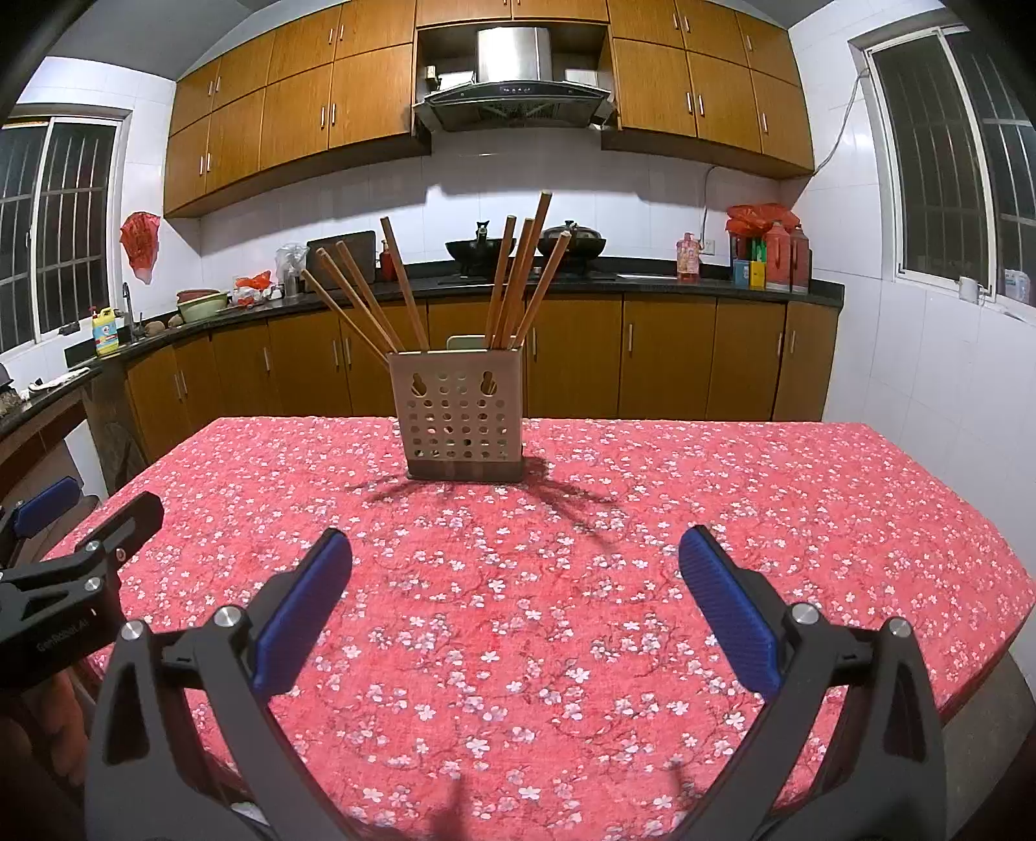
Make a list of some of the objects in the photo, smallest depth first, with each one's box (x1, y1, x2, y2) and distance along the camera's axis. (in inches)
wooden chopstick: [490, 218, 534, 349]; 12.9 in
red plastic jug: [765, 221, 791, 292]; 58.8 in
red plastic jug: [790, 225, 811, 294]; 60.5 in
black wok: [446, 222, 502, 277]; 61.8 in
red plastic bag: [727, 203, 800, 237]; 64.2 in
clear plastic bottle: [676, 232, 700, 282]; 70.6 in
black cutting board: [306, 231, 377, 290]; 72.7 in

